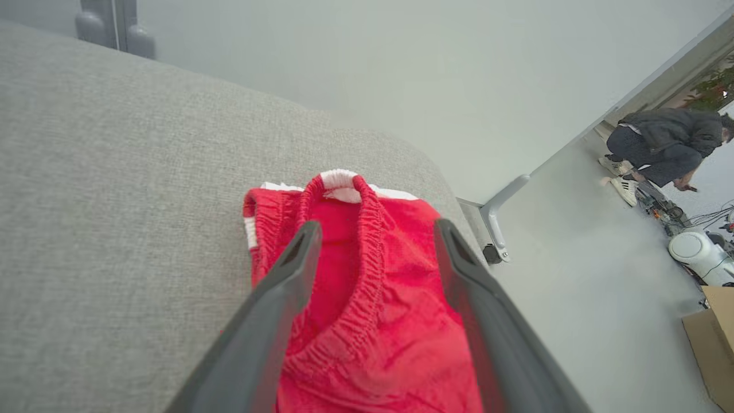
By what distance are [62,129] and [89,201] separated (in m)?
0.05

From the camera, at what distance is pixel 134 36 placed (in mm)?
453

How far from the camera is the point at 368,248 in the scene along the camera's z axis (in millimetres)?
160

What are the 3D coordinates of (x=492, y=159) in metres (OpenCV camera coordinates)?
(0.393, -0.143, 0.888)

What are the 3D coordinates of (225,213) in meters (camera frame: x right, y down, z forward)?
(-0.089, 0.005, 0.176)

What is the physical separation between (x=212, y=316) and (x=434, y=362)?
121 mm

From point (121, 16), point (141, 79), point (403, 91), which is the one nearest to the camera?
point (141, 79)

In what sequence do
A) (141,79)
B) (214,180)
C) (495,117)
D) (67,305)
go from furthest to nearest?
(495,117)
(141,79)
(214,180)
(67,305)

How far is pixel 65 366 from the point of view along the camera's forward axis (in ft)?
0.34

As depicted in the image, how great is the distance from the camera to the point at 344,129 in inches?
12.14

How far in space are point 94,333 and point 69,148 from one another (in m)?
0.11

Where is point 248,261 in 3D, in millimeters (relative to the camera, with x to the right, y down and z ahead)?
(-70, 33, 167)

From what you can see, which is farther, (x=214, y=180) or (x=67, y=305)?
(x=214, y=180)

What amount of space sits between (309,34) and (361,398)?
0.56m

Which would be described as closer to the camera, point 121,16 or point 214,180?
point 214,180

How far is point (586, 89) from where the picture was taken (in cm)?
72.6

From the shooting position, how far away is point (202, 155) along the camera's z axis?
0.635ft

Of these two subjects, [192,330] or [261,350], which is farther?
[192,330]

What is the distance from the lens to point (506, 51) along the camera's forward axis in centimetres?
60.4

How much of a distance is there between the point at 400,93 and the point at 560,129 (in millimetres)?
542

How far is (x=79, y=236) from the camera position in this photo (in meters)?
0.13

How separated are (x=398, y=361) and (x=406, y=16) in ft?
1.86

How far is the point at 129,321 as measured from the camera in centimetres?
12.3
